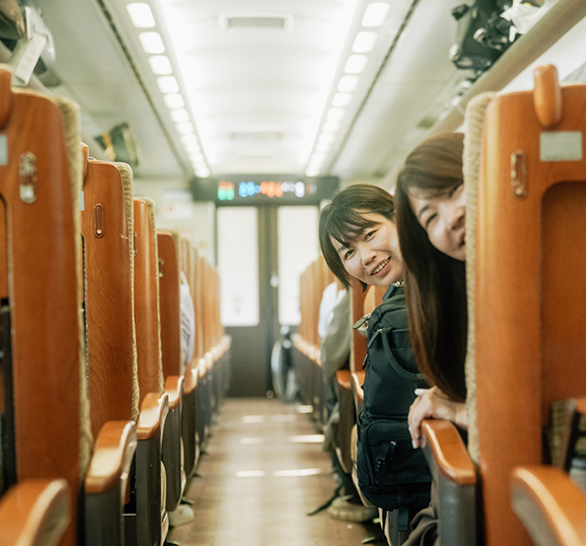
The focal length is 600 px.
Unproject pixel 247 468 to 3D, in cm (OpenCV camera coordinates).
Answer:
(-31, 134, 408)

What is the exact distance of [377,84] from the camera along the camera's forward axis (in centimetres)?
495

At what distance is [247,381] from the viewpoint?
25.9 feet

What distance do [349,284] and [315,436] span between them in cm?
319

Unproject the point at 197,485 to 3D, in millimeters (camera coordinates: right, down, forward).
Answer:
(-589, 1315, 3689)

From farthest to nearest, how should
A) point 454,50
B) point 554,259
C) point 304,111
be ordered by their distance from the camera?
point 304,111
point 454,50
point 554,259

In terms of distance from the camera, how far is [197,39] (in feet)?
14.0

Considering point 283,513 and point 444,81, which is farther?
point 444,81

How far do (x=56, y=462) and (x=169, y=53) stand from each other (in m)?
3.70

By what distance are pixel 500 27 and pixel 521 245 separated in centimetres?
273

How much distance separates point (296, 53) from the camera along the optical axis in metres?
4.56

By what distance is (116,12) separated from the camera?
3.56 metres

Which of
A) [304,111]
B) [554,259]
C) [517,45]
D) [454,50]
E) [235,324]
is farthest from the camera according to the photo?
[235,324]

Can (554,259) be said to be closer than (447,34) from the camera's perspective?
Yes

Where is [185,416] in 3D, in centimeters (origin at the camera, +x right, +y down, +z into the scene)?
(-52, 69, 288)

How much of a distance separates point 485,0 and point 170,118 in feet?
10.4

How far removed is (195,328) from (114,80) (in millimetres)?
2219

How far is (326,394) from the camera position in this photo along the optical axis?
3641mm

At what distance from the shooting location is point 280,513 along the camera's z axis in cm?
313

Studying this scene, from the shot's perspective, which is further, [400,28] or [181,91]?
[181,91]

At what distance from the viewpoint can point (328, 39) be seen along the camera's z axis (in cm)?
431

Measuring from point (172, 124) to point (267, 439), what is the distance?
3.09 meters

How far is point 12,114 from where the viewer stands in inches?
38.3
